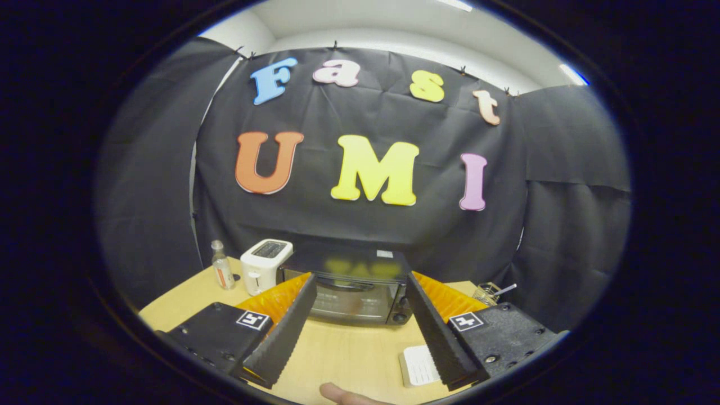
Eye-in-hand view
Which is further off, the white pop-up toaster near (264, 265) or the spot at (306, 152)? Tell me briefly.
the spot at (306, 152)

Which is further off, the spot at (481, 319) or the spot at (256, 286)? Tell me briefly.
the spot at (256, 286)

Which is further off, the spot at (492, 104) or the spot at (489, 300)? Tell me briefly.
the spot at (492, 104)

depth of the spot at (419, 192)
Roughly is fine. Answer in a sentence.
I'd estimate 727 millimetres.

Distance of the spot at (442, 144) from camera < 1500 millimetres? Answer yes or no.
Yes

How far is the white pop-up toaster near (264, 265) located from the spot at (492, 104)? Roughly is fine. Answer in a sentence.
It comes to 1429 millimetres.

